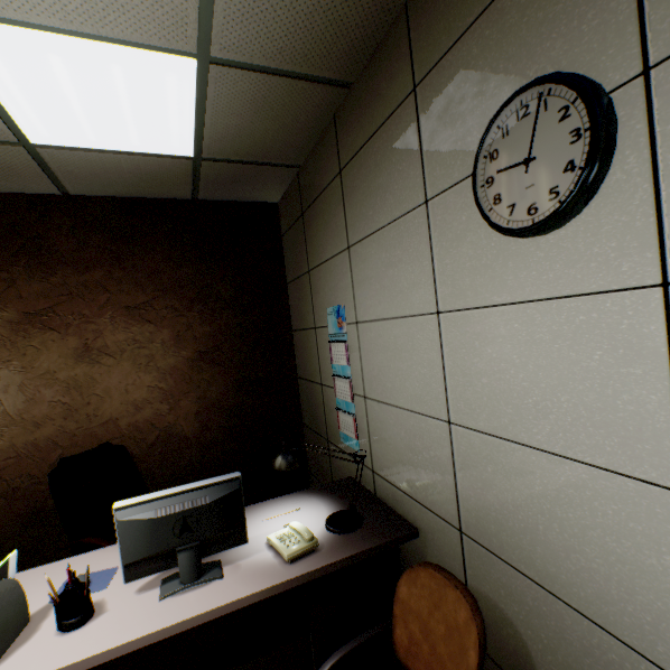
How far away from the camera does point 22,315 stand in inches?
114

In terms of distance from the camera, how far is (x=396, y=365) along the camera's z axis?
1.94 meters

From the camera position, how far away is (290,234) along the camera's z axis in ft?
11.2

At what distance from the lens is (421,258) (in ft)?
5.36

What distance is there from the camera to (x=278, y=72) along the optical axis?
1.90m

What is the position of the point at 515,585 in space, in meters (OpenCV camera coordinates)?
(0.68, 0.93, 1.33)

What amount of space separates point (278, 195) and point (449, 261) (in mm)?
2537

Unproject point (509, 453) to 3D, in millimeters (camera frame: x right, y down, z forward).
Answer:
(632, 428, 1289)

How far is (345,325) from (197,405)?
1.77 meters

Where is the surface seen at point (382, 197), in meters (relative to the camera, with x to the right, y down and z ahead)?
(0.25, -0.72, 1.88)

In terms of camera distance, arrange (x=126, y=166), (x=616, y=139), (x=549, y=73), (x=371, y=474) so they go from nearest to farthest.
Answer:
(x=616, y=139)
(x=549, y=73)
(x=371, y=474)
(x=126, y=166)

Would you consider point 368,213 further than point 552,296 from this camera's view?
Yes

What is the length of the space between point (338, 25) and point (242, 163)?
4.62 feet

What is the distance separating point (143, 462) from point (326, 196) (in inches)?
108

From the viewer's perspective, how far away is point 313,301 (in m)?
3.05

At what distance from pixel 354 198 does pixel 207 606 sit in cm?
214

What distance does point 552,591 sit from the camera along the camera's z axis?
118cm

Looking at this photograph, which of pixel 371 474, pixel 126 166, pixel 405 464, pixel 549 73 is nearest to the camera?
pixel 549 73

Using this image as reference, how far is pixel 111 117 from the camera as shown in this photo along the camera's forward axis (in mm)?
2100

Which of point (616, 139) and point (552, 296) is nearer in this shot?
point (616, 139)

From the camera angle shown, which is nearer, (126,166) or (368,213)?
(368,213)

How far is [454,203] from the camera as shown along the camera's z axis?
141 centimetres

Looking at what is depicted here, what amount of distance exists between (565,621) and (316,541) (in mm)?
1010
